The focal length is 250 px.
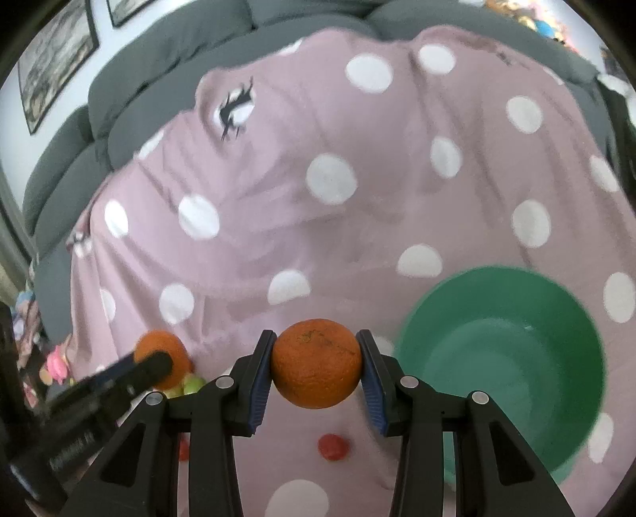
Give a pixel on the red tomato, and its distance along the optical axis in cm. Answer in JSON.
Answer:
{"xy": [332, 446], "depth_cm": 18.1}

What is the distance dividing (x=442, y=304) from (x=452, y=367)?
70 mm

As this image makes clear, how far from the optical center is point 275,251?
0.361m

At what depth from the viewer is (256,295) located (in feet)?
1.259

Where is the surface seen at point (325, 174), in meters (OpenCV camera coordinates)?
(0.012, -0.132, 0.311)

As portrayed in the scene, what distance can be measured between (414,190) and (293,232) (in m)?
0.195

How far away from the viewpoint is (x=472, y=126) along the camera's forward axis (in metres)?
0.282

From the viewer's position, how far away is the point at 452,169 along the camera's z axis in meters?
0.327

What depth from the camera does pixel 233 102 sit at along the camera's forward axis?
27.9 centimetres

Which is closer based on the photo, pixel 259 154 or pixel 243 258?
pixel 259 154

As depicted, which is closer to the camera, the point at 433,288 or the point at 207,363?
the point at 433,288

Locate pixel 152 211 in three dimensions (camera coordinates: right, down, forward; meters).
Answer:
(-0.265, -0.099, 0.322)

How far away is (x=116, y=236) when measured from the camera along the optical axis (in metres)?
0.337

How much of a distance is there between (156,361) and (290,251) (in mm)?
263

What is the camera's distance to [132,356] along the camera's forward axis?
14.4 cm

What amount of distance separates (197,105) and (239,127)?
10.0 centimetres

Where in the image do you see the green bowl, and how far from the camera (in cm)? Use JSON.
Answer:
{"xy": [517, 358], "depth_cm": 18.4}

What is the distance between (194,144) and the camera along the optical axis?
0.957 feet

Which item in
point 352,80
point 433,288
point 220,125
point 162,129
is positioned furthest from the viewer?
point 162,129
